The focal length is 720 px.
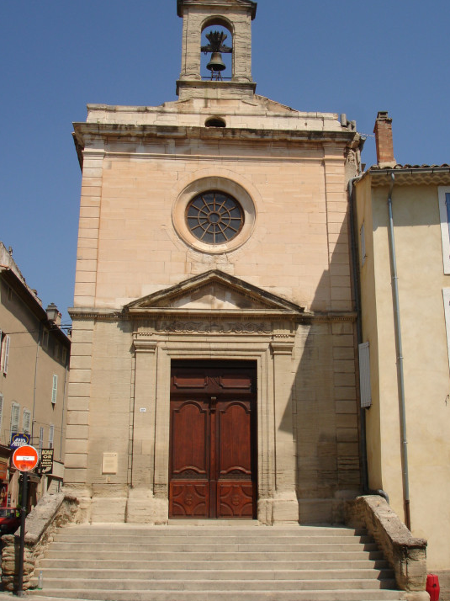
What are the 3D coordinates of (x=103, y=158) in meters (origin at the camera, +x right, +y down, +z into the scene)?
(-2.65, -3.08, 15.65)

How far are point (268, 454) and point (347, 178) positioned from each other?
6602 mm

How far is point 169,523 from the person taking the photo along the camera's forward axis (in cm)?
1353

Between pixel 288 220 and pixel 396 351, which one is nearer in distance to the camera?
pixel 396 351

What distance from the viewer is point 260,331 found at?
14637mm

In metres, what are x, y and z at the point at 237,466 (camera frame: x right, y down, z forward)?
(0.25, 3.27, 14.17)

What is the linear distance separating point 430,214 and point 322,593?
23.4 feet

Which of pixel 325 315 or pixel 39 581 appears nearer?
pixel 39 581

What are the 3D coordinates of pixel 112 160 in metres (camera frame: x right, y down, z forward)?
(-2.46, -3.06, 15.69)

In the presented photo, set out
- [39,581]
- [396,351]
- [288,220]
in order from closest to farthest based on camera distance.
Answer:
[39,581], [396,351], [288,220]

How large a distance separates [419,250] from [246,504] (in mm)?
5897

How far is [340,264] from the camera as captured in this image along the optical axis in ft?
49.7

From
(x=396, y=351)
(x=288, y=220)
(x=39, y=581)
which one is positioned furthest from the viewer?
(x=288, y=220)

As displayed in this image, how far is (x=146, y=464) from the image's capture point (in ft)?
45.3

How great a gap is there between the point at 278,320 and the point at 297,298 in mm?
663

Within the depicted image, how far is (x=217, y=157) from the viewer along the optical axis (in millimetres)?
15802

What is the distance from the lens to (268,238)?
15.4 m

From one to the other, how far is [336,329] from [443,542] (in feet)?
15.2

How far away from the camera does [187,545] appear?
11.7 m

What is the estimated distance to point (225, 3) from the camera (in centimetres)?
1709

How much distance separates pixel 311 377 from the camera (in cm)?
1447

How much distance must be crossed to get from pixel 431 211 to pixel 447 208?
31 cm
